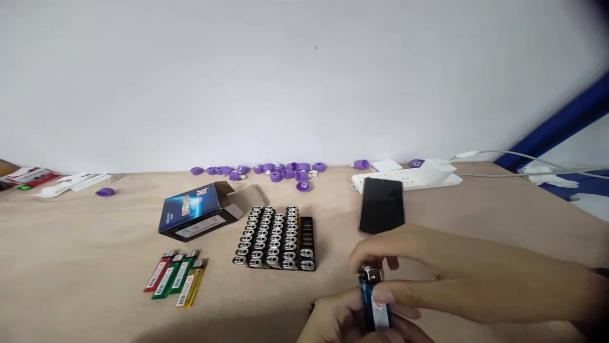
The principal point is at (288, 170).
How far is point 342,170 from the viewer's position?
46.4cm

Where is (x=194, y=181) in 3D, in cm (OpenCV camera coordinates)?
(-35.8, 5.6, 56.2)

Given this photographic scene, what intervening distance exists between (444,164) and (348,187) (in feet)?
0.662

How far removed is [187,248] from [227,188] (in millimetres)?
195

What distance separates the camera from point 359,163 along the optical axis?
17.28 inches

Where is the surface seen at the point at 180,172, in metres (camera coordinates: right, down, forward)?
(-0.435, 0.015, 0.594)

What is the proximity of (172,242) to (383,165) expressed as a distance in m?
0.604

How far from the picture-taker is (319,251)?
0.905 feet

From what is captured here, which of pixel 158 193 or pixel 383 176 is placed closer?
pixel 383 176

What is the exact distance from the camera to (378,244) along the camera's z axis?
14.2cm

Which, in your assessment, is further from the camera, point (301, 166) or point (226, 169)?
point (226, 169)

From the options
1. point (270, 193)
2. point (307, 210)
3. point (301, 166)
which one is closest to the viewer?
point (307, 210)

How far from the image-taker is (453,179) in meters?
0.343

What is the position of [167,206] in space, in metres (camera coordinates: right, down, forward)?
(-0.277, 0.110, 0.338)

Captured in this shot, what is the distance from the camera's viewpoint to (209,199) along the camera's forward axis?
0.335 metres

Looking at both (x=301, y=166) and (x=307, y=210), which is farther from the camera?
(x=301, y=166)

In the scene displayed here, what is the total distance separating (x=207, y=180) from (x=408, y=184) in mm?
628

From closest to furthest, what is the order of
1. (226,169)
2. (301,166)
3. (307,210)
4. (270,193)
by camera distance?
(307,210) < (270,193) < (301,166) < (226,169)

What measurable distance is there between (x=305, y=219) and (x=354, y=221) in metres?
0.102

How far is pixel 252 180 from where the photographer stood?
0.491 meters

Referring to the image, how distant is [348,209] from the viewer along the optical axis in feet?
1.117

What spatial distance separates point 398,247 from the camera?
12.8cm

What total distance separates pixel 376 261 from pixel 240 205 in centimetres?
32.9
